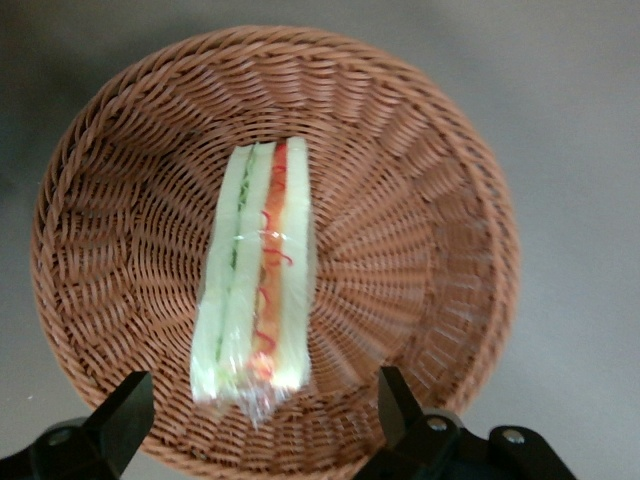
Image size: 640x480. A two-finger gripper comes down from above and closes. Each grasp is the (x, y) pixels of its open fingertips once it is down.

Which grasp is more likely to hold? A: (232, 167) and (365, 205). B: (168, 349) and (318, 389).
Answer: B

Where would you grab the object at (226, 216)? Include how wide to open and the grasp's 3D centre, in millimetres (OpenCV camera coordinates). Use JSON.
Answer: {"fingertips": [[168, 312], [338, 301]], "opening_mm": 87, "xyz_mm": [-35, 32, 199]}

